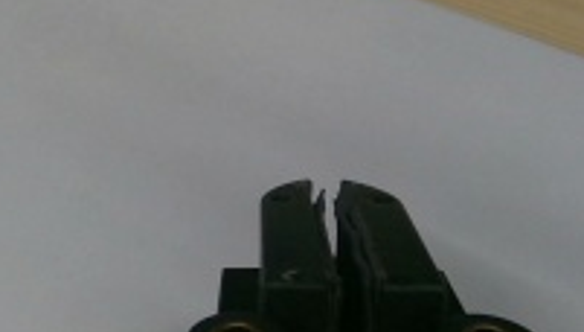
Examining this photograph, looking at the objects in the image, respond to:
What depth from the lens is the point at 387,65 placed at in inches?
7.66

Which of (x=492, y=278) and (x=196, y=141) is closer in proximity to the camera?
(x=492, y=278)

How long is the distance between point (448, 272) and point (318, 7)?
0.099 metres

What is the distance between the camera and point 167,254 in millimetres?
160

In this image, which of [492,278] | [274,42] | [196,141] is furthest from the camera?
[274,42]

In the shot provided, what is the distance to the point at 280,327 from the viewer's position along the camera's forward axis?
0.073 m

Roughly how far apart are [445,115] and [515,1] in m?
0.084

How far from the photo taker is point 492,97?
18.7 centimetres

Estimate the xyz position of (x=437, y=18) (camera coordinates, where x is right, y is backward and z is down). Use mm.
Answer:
(46, -205, -47)

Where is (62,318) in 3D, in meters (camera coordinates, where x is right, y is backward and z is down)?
(-0.056, -0.150, 0.037)

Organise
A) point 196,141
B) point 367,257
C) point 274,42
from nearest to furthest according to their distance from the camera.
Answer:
point 367,257 < point 196,141 < point 274,42

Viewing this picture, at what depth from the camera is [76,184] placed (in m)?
0.172

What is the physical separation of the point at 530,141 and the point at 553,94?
0.019 m

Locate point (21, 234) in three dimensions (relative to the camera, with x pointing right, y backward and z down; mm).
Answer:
(-72, -164, 18)

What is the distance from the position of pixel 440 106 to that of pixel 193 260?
0.083 m

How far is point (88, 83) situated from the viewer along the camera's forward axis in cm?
19.3

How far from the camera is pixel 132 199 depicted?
169mm

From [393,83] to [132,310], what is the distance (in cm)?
9.9

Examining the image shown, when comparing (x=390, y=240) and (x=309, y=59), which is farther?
(x=309, y=59)

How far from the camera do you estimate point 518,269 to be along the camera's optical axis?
0.514ft

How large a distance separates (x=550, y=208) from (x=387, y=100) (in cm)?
5.3

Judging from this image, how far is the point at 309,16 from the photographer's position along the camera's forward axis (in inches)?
8.14

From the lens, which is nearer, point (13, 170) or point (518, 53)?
point (13, 170)
